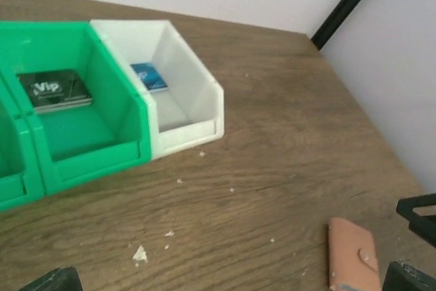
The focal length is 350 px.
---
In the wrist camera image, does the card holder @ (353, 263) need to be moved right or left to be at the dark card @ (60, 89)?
left
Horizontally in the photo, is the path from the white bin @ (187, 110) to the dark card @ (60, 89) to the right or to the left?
left
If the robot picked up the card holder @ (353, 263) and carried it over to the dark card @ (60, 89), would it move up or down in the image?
up
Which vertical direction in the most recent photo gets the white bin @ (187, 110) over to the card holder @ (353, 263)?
down
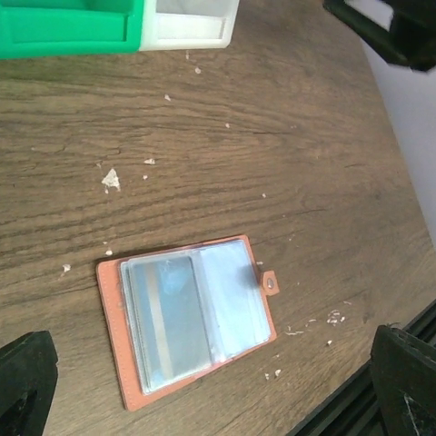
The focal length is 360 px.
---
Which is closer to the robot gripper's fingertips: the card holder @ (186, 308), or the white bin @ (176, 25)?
card holder
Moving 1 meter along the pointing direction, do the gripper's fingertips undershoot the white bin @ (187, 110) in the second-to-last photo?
No
